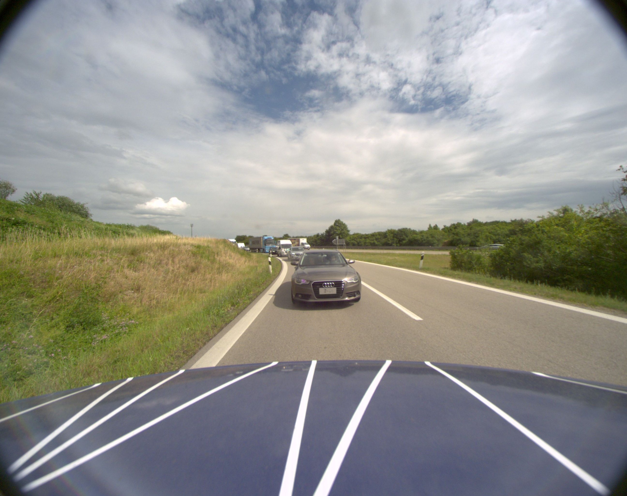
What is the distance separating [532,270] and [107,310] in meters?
16.3

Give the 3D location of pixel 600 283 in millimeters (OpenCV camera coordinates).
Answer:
(10742, 1236, 8287)

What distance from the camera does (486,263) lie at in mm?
16162

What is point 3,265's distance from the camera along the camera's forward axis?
5665mm

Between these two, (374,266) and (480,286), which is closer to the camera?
(480,286)

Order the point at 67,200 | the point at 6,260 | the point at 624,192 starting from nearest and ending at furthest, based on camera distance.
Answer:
the point at 6,260 → the point at 624,192 → the point at 67,200

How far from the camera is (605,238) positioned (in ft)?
28.0

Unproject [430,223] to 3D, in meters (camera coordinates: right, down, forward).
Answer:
(37.93, -8.81, 71.89)

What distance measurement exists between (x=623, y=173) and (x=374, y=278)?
9657mm

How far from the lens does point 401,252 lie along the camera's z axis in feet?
134

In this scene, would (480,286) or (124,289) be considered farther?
(480,286)

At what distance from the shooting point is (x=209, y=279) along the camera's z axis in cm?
1208

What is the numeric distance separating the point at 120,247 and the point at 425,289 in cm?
1427

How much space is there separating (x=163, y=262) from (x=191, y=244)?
7555 mm

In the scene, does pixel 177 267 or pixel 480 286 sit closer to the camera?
pixel 480 286

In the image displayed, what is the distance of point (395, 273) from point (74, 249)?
49.9 ft

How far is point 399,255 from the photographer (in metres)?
33.9

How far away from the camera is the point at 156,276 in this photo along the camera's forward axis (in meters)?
9.15

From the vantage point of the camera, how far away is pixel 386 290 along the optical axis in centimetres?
817

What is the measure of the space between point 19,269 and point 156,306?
3323 millimetres

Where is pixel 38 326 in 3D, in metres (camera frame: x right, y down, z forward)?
(-5.63, 1.54, 4.49)

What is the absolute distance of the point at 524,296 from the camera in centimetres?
654

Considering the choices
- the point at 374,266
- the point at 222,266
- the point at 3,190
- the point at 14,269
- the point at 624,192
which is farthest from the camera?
the point at 3,190
